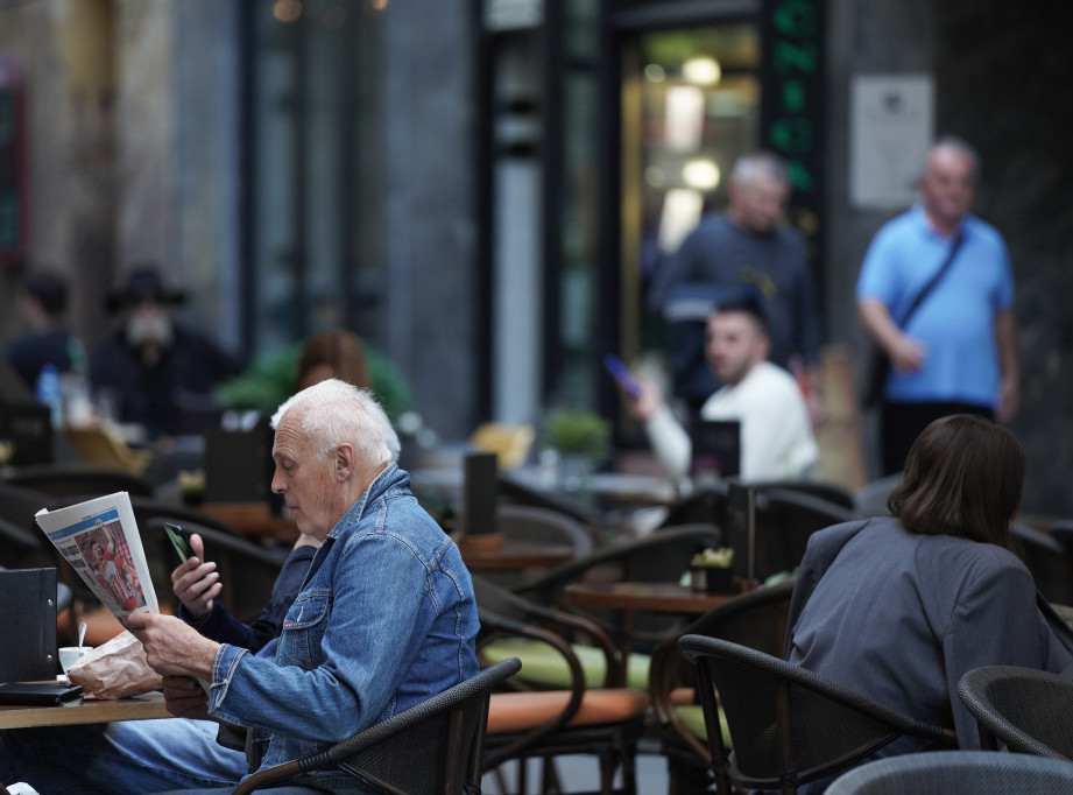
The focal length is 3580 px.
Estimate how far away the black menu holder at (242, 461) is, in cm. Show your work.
Endpoints: (262, 421), (262, 501)
Actual size ≈ 29.1 cm
Size in pixels = 501 − 421 = 80 px
Depth = focal length × actual size / size in pixels = 3580 × 29.1 / 80 = 1302.2 cm
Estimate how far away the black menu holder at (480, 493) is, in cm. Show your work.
Endpoints: (481, 451), (479, 535)
Actual size ≈ 27.4 cm
Size in pixels = √((481 − 479)² + (535 − 451)²) = 84 px
Depth = focal length × actual size / size in pixels = 3580 × 27.4 / 84 = 1167.8 cm
